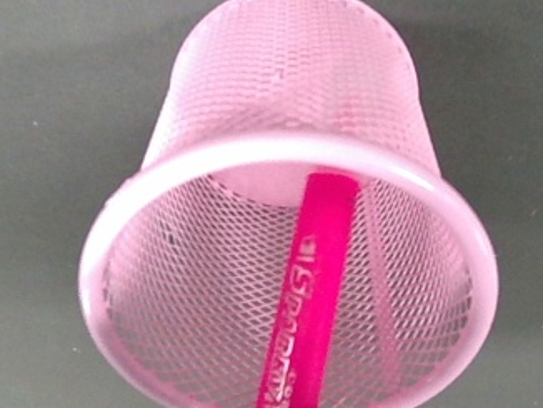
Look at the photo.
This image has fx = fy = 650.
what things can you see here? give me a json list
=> ["mesh pen holder", "marker"]
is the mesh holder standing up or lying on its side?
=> lying on its side
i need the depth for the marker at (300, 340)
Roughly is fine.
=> 14 centimeters.
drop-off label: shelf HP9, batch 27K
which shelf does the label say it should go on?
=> shelf HP9
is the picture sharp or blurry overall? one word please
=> blurry
